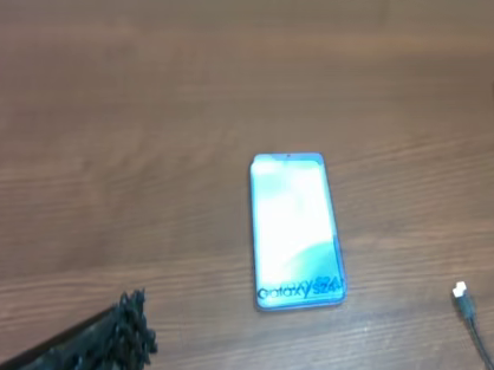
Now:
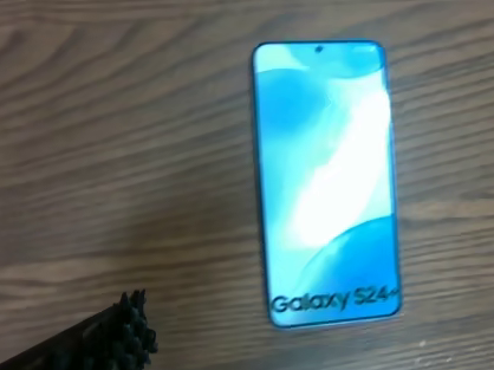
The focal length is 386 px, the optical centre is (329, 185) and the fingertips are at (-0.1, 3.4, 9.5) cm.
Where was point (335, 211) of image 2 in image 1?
[298, 238]
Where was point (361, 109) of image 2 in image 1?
[310, 184]
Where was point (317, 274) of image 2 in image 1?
[287, 275]
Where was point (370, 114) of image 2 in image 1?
[316, 186]
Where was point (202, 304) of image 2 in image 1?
[212, 298]
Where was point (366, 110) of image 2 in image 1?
[314, 185]
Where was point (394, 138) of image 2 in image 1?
[332, 203]
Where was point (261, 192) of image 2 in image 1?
[253, 229]
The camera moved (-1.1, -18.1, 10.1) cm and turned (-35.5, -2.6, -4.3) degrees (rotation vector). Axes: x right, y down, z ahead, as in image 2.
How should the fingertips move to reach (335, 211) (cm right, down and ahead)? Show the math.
Same point in image 1: (298, 238)
Lens distortion: small
Corrected for the turn = (298, 238) rotated by (35.5, 2.6, 4.3) degrees = (319, -19)
Shift in y = -19 - 211 = -230 px
Pixels from centre = -19 - 185 = -204 px
Depth = (focal length * move down - pixels from centre * move ahead) / shift = (386 * (-18.1) - (-204) * 10.1) / (-230) = (-6986.6 - (-2060.4)) / (-230) = -4926.2 / (-230) = 21.4 cm
Right of the camera = (x - centre x) * depth / focal length = (335 - 329) * 21.4 / 386 = 0.3 cm
Down from the camera = (y - centre y) * depth / focal length = (211 - 185) * 21.4 / 386 = 1.4 cm
Offset = (right, down, depth) - fingertips = (0.3, 1.4, 21.4) - (-0.1, 3.4, 9.5) = (0.4, -2.0, 11.9) cm
Between the fingers? no
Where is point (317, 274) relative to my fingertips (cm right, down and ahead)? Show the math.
Same point in image 1: (287, 275)
Lens distortion: small
Corrected for the turn = (287, 275) rotated by (35.5, 2.6, 4.3) degrees = (306, 23)
Shift in y = 23 - 274 = -251 px
Pixels from centre = 23 - 185 = -162 px
Depth = (focal length * move down - pixels from centre * move ahead) / shift = (386 * (-18.1) - (-162) * 10.1) / (-251) = (-6986.6 - (-1636.2)) / (-251) = -5350.4 / (-251) = 21.3 cm
Right of the camera = (x - centre x) * depth / focal length = (317 - 329) * 21.3 / 386 = -0.7 cm
Down from the camera = (y - centre y) * depth / focal length = (274 - 185) * 21.3 / 386 = 4.9 cm
Offset = (right, down, depth) - fingertips = (-0.7, 4.9, 21.3) - (-0.1, 3.4, 9.5) = (-0.6, 1.5, 11.8) cm
Between the fingers? no
